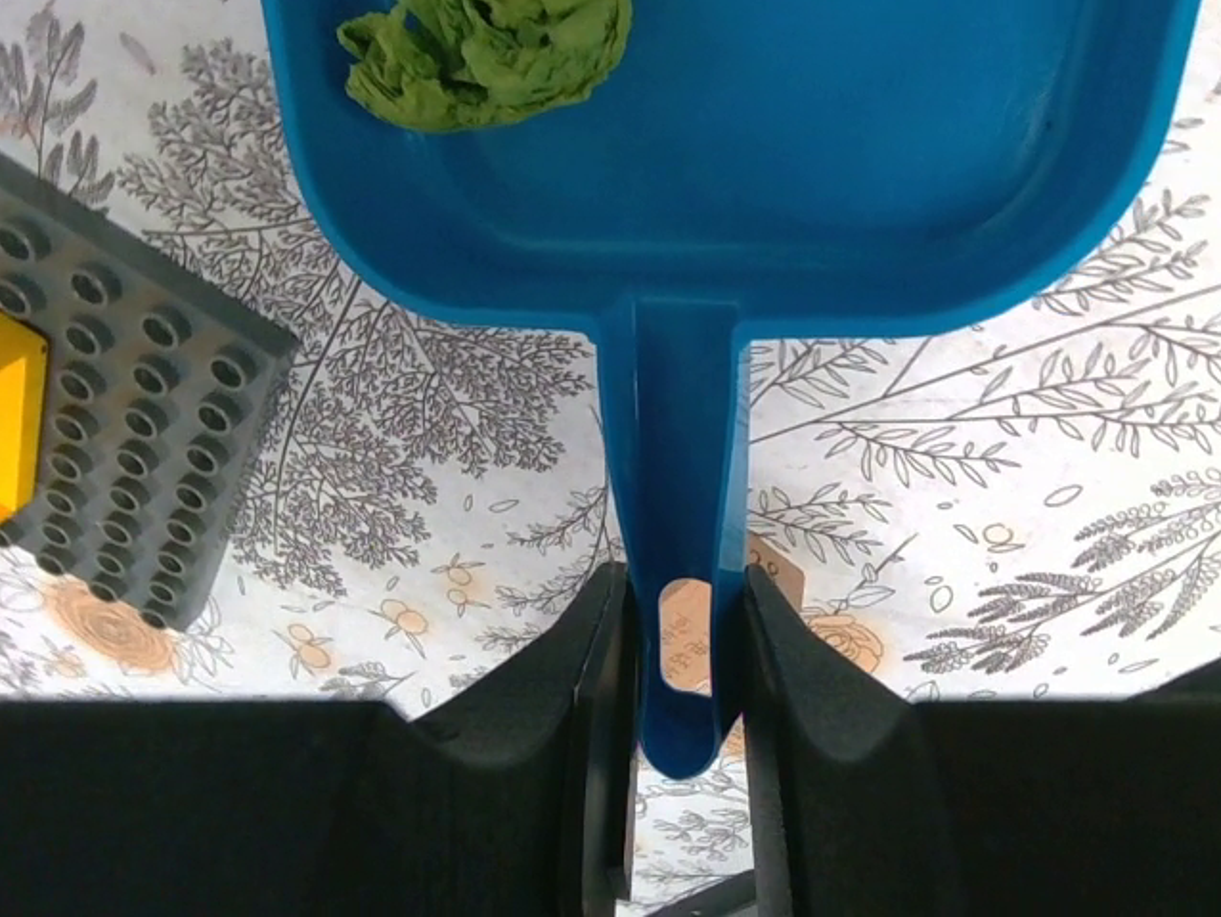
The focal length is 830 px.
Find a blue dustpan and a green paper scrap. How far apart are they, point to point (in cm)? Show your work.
Blue dustpan: at (841, 165), depth ≈ 12.3 cm
Green paper scrap: at (473, 64), depth ≈ 11.3 cm
Offset in the image plane ≈ 5.3 cm
Depth offset = 12.3 - 11.3 = 1.0 cm
Distance = √(offset in the image plane² + depth offset²) = √(5.3² + 1.0²) = 5.4 cm
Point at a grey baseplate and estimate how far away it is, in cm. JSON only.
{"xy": [169, 362], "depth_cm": 18.7}
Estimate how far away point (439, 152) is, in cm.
13.1
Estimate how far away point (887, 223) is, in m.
0.124
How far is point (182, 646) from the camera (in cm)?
27.8
